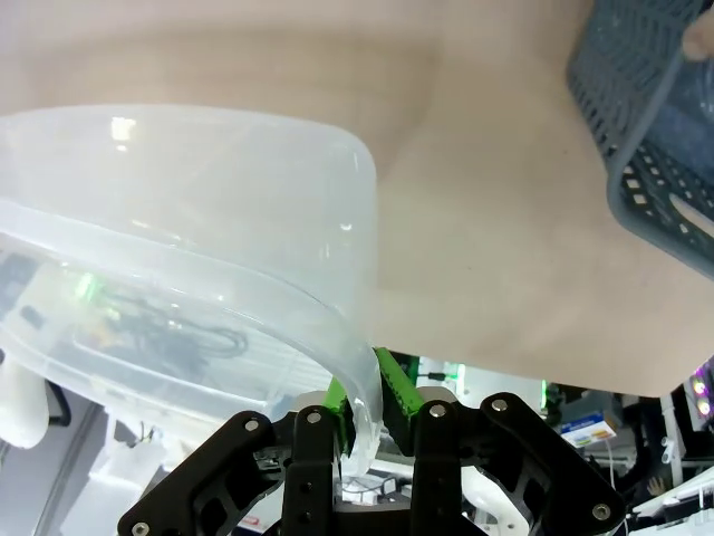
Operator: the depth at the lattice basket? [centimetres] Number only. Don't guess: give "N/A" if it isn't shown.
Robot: 20.3
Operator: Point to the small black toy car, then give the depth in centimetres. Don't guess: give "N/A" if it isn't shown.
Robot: N/A
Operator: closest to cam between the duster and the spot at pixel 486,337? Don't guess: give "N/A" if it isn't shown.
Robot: N/A
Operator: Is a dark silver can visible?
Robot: No.
